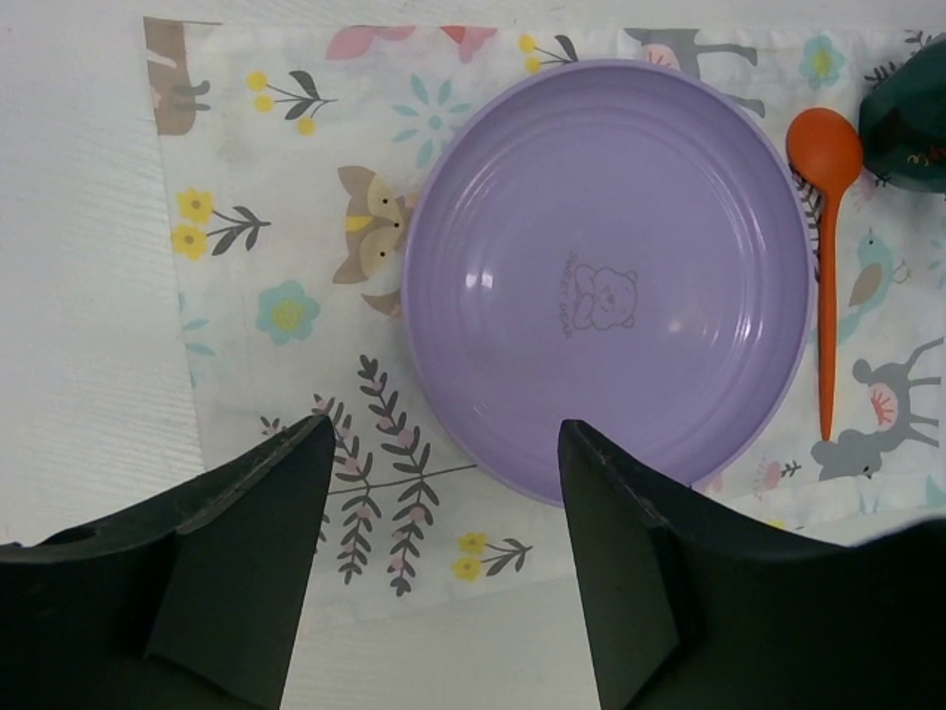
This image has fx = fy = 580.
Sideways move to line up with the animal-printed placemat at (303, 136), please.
6.3 cm to the left

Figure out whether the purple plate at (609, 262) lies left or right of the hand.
right

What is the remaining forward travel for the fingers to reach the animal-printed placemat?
14.3 cm

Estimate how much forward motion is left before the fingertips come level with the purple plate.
13.0 cm

